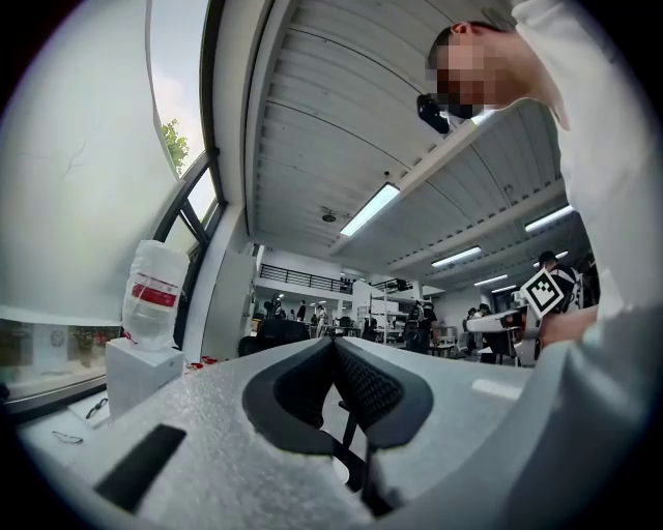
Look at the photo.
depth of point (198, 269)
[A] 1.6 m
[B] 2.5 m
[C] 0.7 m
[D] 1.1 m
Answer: [A] 1.6 m
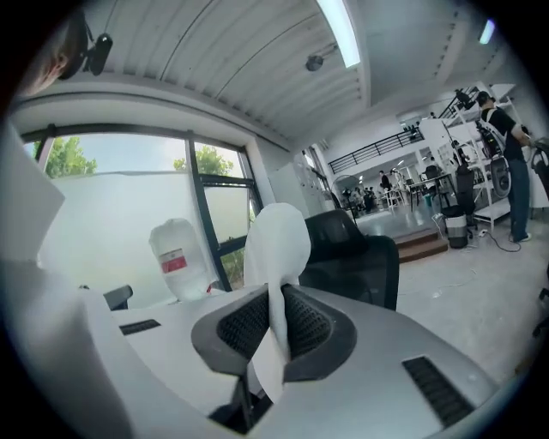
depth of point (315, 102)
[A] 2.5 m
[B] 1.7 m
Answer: [B] 1.7 m
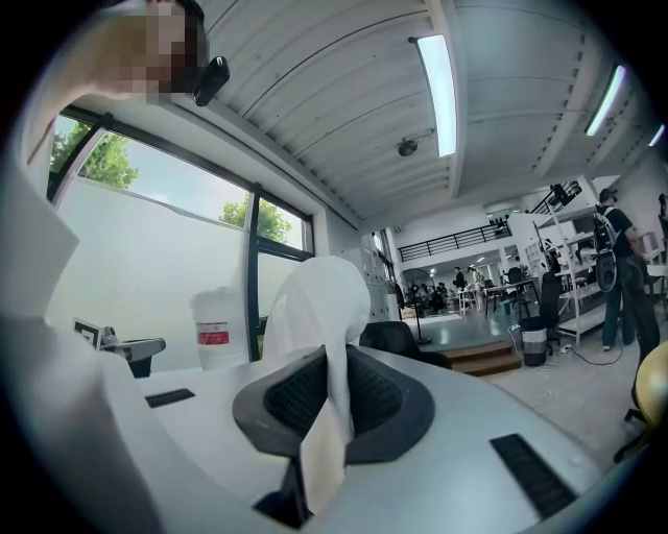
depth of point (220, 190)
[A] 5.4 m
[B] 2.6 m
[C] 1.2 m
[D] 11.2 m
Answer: [C] 1.2 m
